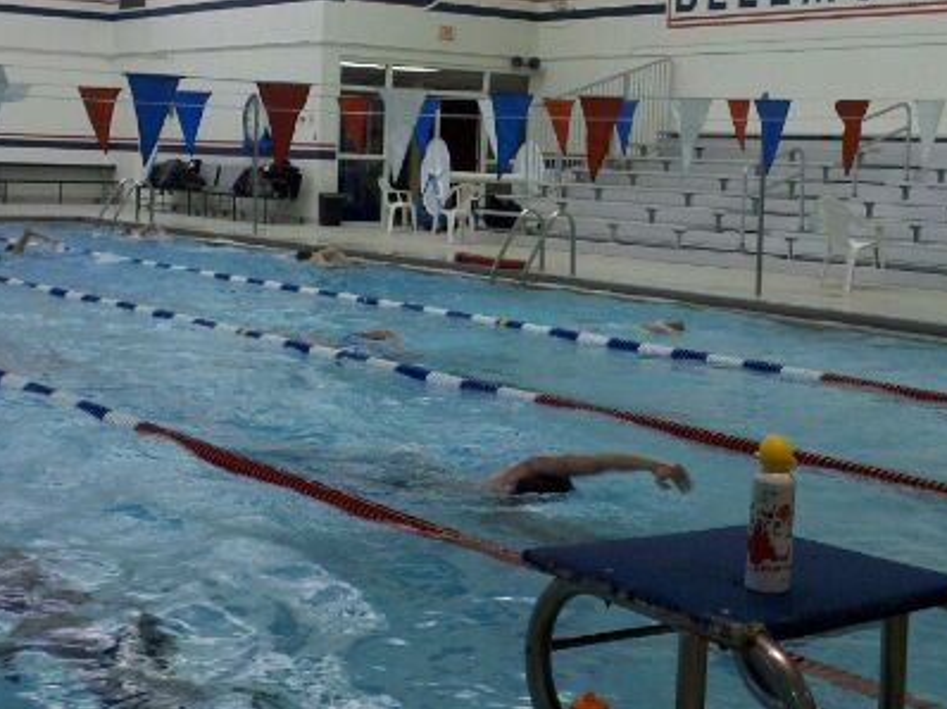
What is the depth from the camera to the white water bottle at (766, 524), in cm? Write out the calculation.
Edge pixels: (775, 435), (766, 593)
Actual size across the view ≈ 26.0 cm
Size in the image = √((775 − 766)² + (593 − 435)²) = 158 px
Focal length ≈ 1640 px
Distance from the camera = focal length × actual size / size in the image = 1640 × 26.0 / 158 = 269.9 cm
